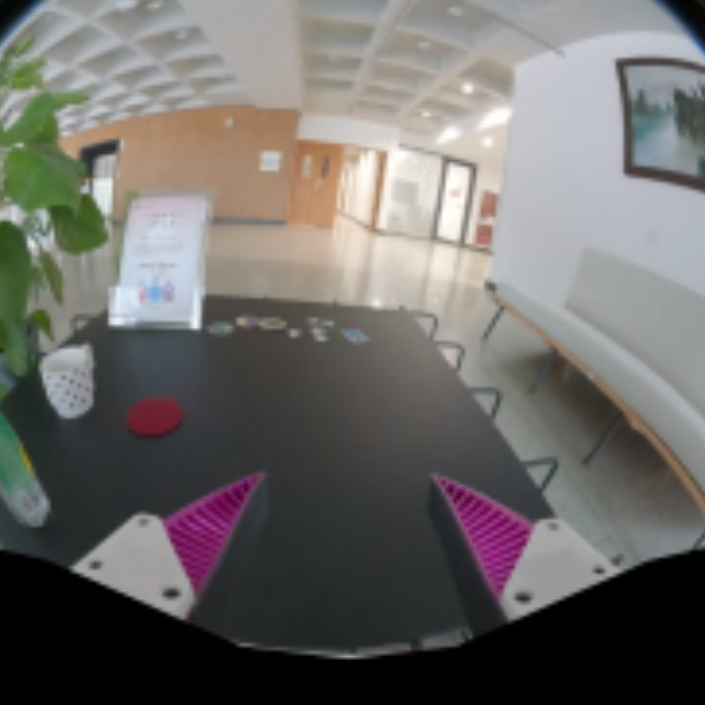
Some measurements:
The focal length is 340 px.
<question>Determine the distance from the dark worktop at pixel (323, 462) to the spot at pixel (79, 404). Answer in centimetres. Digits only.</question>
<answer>36.3</answer>
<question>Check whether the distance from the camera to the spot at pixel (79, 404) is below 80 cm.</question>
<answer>yes</answer>
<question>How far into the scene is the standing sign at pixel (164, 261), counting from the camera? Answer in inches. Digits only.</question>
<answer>26.4</answer>
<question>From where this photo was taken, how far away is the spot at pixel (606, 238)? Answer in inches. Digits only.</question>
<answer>70.2</answer>
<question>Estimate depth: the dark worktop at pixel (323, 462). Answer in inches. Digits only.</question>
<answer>16.4</answer>
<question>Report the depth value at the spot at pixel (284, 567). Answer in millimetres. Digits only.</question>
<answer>268</answer>
